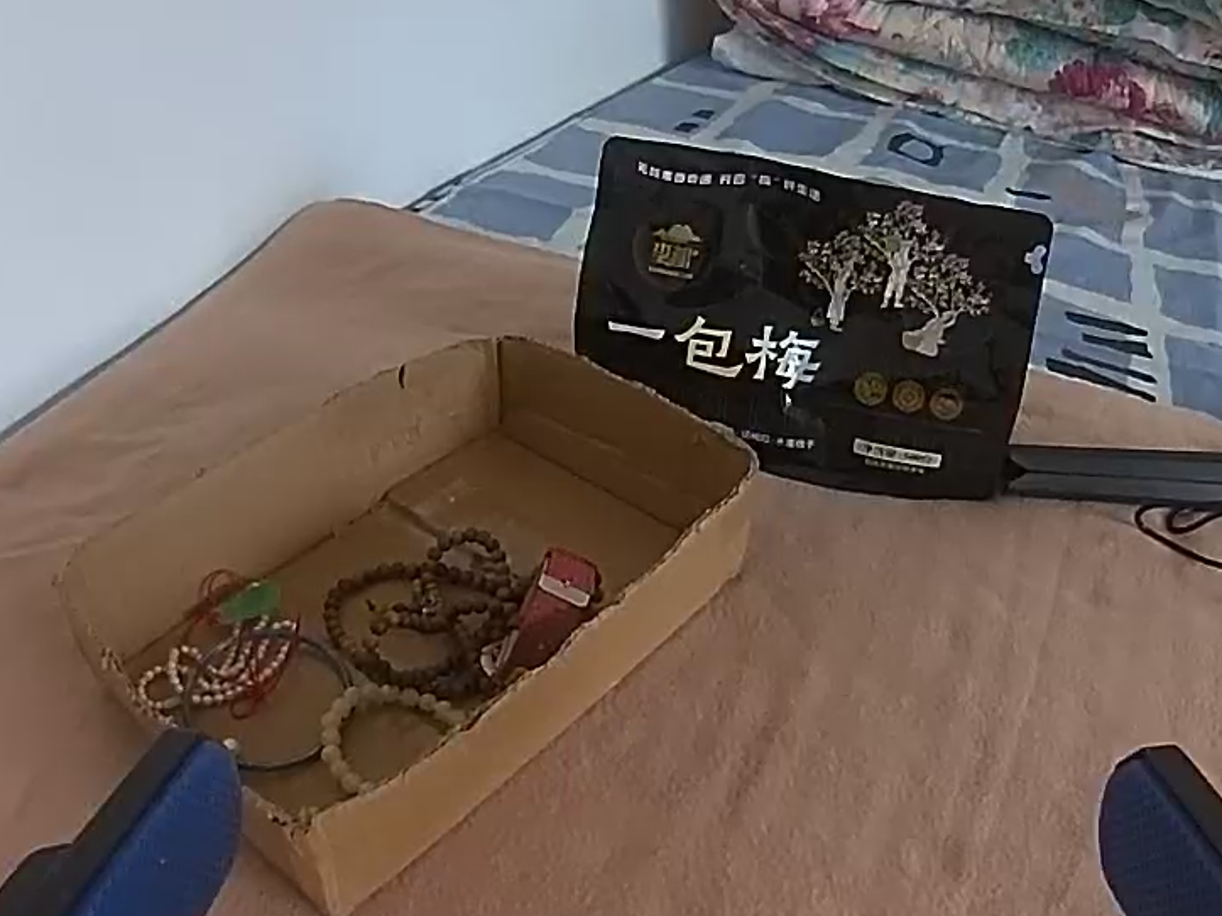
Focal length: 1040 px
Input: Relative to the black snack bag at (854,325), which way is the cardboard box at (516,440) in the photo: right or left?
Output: left
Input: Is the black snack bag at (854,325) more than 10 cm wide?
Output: yes
